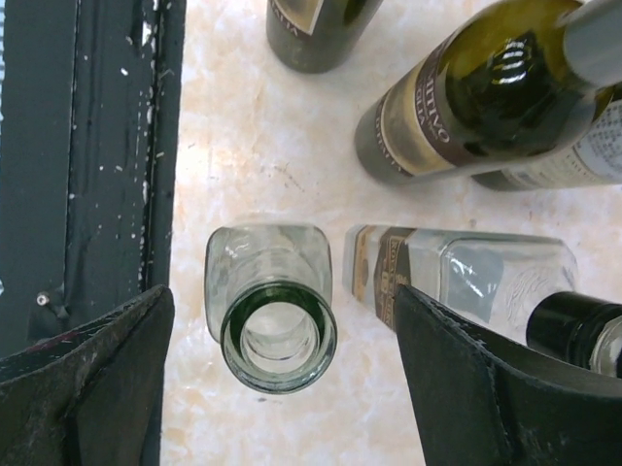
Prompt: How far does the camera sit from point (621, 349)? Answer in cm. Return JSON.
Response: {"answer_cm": 11.4}

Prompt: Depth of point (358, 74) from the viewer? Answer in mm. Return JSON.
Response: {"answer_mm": 364}

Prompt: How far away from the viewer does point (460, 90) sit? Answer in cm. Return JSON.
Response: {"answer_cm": 18.5}

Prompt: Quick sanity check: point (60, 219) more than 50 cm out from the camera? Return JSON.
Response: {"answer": false}

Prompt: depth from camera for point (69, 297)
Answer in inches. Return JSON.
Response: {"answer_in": 13.2}

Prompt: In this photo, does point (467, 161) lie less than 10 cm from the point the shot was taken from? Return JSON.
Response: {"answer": false}

